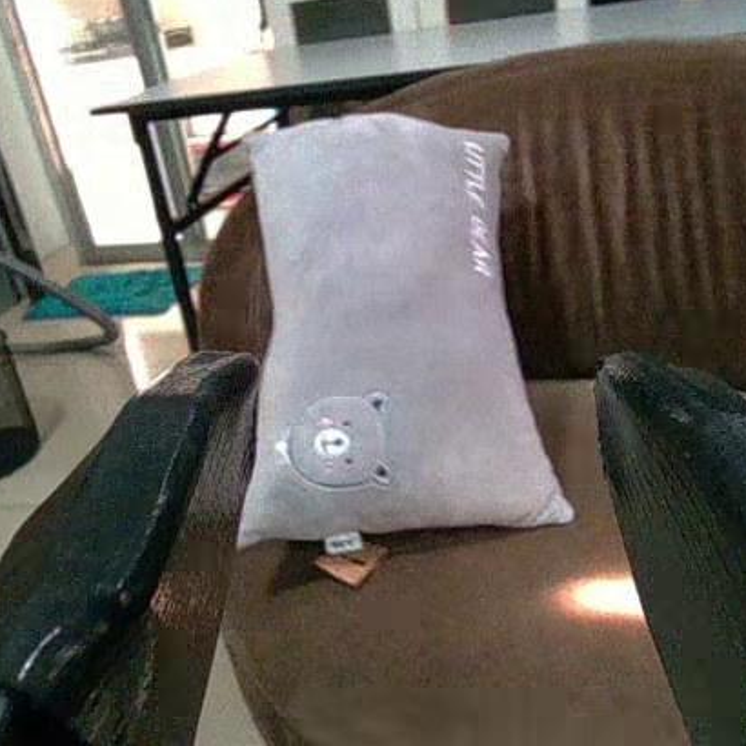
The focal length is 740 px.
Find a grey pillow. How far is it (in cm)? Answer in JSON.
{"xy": [381, 346], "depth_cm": 60.1}
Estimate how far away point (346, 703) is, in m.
0.532
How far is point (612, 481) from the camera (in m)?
0.103
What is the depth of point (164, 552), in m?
0.063
